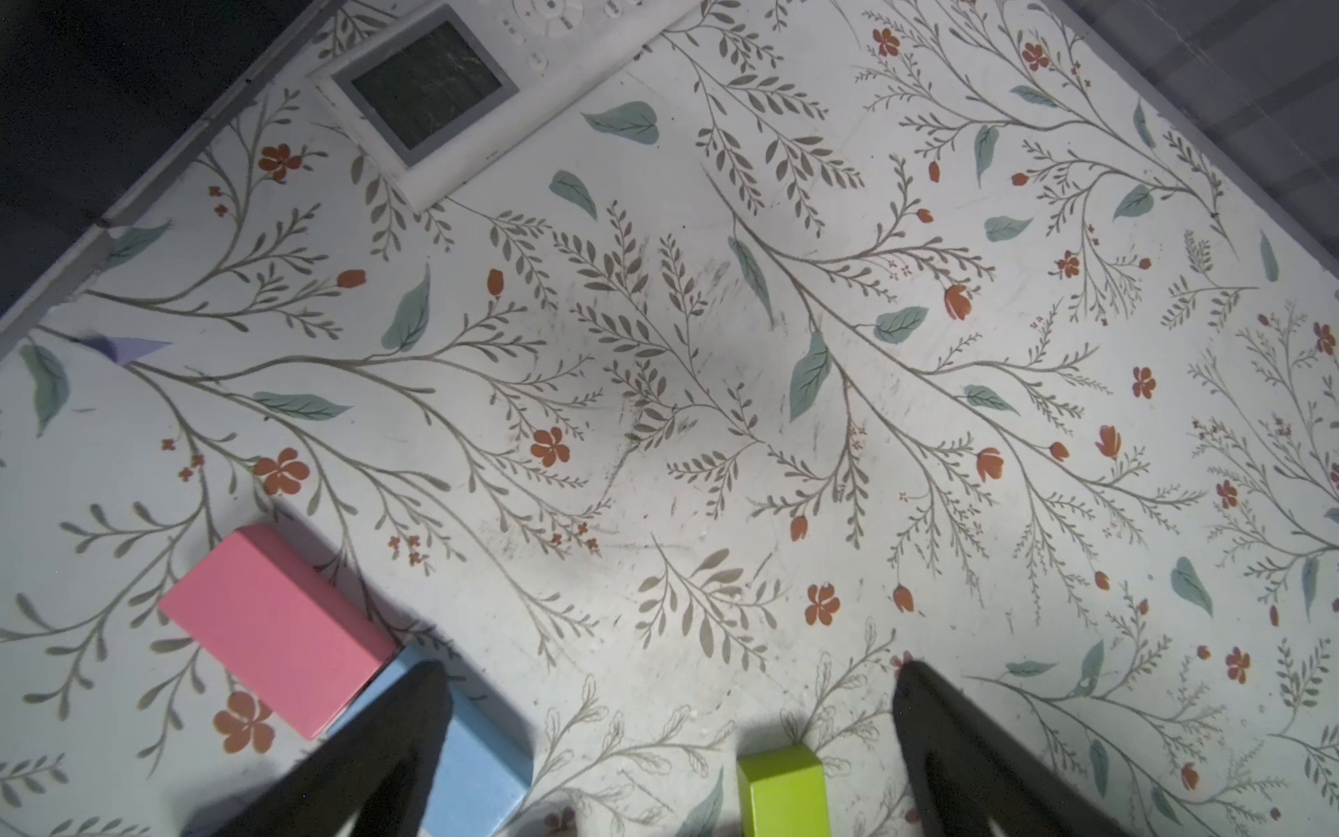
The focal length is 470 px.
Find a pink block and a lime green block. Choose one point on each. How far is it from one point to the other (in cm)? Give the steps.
Pink block: pixel (253, 602), depth ≈ 14.4 cm
Lime green block: pixel (783, 789), depth ≈ 17.1 cm
Offset in the image plane ≈ 18.5 cm
Depth offset = 17.1 - 14.4 = 2.7 cm
Total distance = sqrt(offset in the image plane^2 + depth offset^2) = sqrt(18.5^2 + 2.7^2) = 18.7 cm
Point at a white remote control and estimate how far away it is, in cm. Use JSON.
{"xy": [462, 77], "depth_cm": 17.2}
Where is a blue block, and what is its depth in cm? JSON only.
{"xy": [481, 780], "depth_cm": 15.2}
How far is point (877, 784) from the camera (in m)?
0.194
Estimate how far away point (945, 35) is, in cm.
24.4
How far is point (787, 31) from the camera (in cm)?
22.4
